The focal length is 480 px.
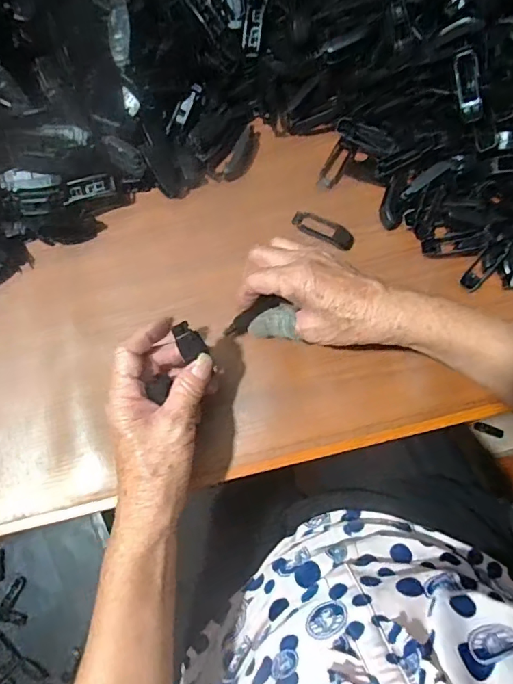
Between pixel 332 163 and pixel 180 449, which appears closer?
pixel 180 449

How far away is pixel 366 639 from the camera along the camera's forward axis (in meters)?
0.300

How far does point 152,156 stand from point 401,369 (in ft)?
0.947

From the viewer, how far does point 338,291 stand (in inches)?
13.72

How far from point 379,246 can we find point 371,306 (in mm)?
115

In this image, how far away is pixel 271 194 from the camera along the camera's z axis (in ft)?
1.469

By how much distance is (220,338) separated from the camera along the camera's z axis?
16.22 inches

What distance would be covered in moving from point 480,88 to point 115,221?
33.3 cm

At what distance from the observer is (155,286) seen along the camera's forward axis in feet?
1.393

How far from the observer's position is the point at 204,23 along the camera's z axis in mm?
406

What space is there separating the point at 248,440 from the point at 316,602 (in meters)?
0.127

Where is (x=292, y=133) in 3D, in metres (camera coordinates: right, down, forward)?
(0.034, -0.201, 0.459)

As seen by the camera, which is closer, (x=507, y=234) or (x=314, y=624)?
(x=314, y=624)

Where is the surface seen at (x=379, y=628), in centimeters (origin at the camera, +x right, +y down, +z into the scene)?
(7.9, 18.4, 30.7)

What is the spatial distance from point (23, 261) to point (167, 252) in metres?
0.127

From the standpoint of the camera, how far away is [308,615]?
1.114 ft

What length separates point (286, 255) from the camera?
374 millimetres

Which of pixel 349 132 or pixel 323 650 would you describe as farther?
pixel 349 132

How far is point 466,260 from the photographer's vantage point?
430mm

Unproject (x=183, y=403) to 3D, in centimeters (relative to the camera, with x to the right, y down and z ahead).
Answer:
(-5.0, 4.3, 33.0)

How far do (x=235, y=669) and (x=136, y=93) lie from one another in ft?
1.532
